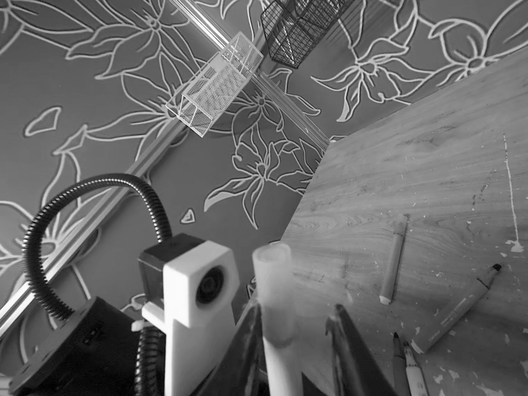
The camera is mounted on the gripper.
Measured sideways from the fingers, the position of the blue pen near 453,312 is 16.9 cm to the right.
